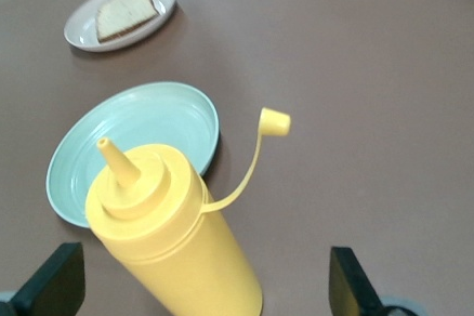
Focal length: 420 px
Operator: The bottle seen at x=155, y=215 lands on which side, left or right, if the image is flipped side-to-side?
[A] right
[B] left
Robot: A
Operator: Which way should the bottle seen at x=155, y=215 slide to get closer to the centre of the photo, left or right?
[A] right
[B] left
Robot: A
